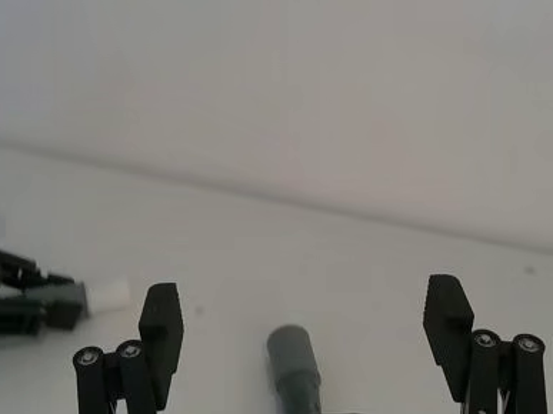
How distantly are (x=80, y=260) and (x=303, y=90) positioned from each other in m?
0.217

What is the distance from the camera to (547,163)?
44.1 cm

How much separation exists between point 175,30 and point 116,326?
0.766ft

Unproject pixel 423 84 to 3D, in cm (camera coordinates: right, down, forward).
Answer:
(11.1, -9.2, 43.0)

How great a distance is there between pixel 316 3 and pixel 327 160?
0.422 ft

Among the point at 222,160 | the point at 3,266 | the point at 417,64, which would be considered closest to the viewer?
the point at 3,266

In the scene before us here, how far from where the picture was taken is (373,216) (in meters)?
0.504

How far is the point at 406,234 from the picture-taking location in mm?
484

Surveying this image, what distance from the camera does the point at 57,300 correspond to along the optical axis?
343 millimetres

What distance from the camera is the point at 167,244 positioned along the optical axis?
445mm

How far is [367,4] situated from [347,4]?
0.014 metres

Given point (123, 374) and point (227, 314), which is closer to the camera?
point (123, 374)

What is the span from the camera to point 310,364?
316mm

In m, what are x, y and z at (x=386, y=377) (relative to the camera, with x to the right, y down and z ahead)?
(0.070, 0.109, 0.350)

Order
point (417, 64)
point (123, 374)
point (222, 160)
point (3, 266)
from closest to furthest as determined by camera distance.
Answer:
1. point (123, 374)
2. point (3, 266)
3. point (417, 64)
4. point (222, 160)

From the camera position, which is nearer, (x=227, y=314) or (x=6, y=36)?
(x=227, y=314)

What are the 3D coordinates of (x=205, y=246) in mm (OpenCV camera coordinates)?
(-57, 32, 448)

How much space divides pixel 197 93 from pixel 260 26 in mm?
80

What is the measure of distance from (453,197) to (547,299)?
0.362 ft

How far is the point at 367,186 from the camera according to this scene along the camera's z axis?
19.21 inches

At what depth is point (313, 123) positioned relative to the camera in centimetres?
46.7

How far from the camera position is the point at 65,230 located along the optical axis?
1.474ft
